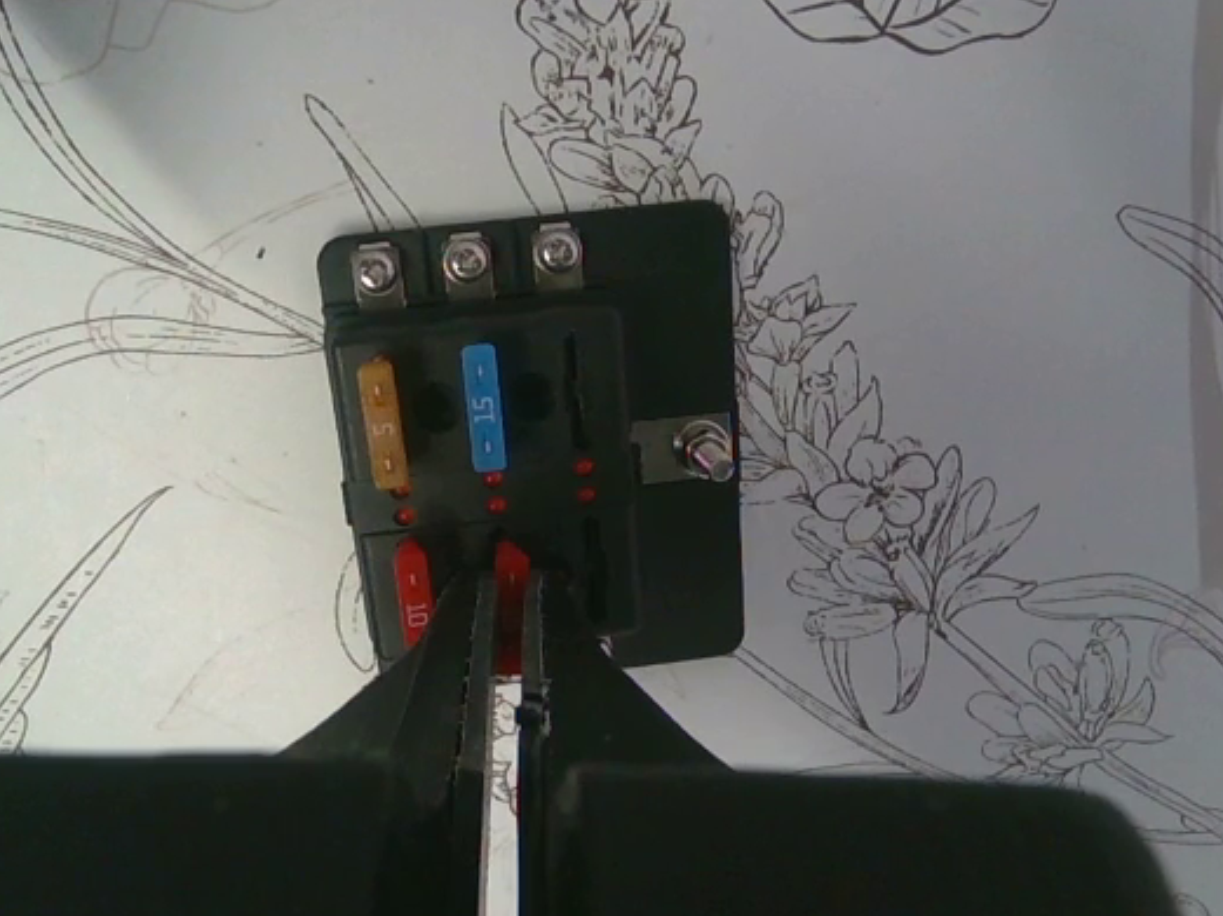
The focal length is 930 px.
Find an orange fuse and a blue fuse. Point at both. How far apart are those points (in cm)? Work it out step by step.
Orange fuse: pixel (383, 423), depth ≈ 14.0 cm
Blue fuse: pixel (484, 407), depth ≈ 14.1 cm
Gap in the image plane ≈ 1.6 cm
Depth gap = 14.1 - 14.0 = 0.1 cm
Straight-line distance = √(gap in the image plane² + depth gap²) = √(1.6² + 0.1²) = 1.6 cm
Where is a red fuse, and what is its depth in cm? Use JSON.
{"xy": [414, 595], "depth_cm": 14.7}
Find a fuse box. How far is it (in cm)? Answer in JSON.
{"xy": [665, 419], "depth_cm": 16.5}
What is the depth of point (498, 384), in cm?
14.1
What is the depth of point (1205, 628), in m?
0.192
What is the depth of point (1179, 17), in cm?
15.9
